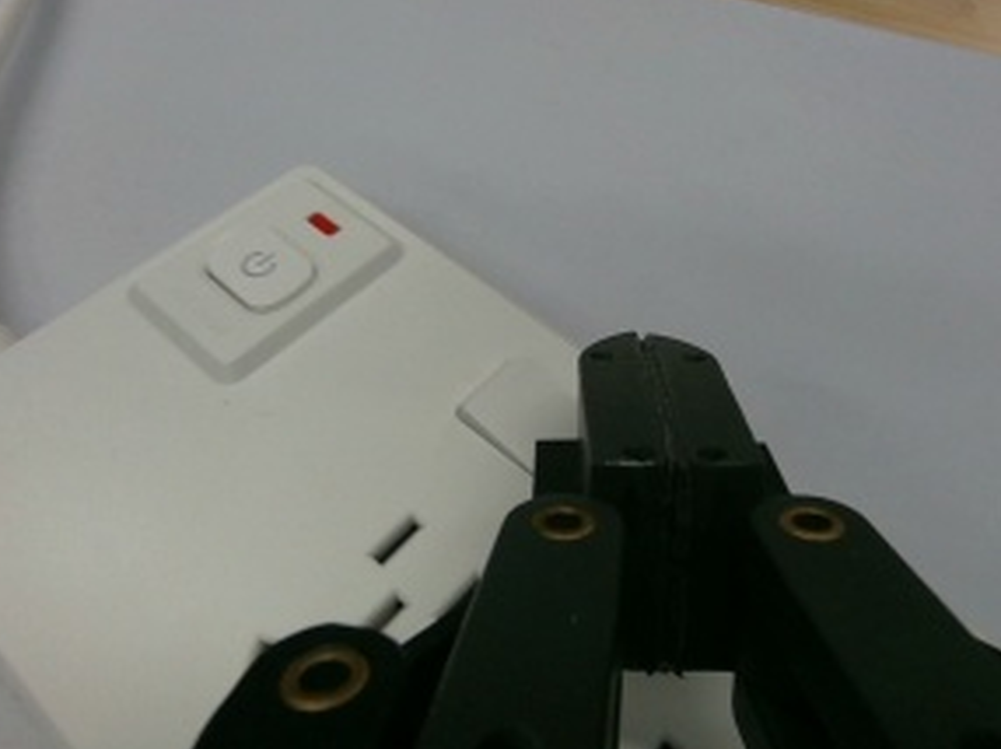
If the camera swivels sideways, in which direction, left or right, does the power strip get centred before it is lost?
left
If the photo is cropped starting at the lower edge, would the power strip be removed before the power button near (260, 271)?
yes
